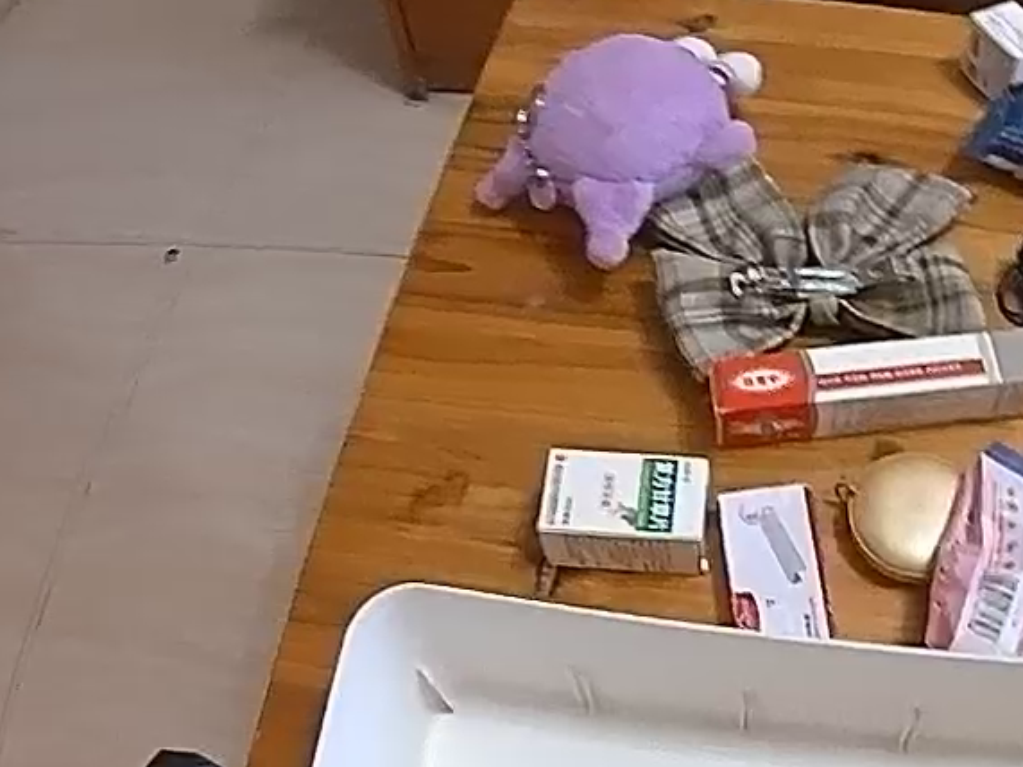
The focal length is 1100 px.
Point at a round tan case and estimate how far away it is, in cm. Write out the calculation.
Pixel: (903, 515)
Opposite edges: (870, 571), (914, 452)
Span in the image = √((914 - 870)² + (571 - 452)²) = 127 px
Physical span ≈ 5.1 cm
Distance from the camera = focal length · physical span / span in the image = 1100 · 5.1 / 127 = 44.2 cm
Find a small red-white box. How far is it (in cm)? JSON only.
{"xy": [774, 560], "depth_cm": 41.1}
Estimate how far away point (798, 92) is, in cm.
55.5
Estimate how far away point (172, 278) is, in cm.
129.0
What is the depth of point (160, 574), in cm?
107.6
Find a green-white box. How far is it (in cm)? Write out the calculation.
Pixel: (622, 506)
Opposite edges: (540, 506), (705, 516)
Span in the image = √((705 - 540)² + (516 - 506)²) = 165 px
Physical span ≈ 6.1 cm
Distance from the camera = focal length · physical span / span in the image = 1100 · 6.1 / 165 = 40.7 cm
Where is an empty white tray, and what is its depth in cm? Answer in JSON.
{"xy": [506, 685], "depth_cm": 38.0}
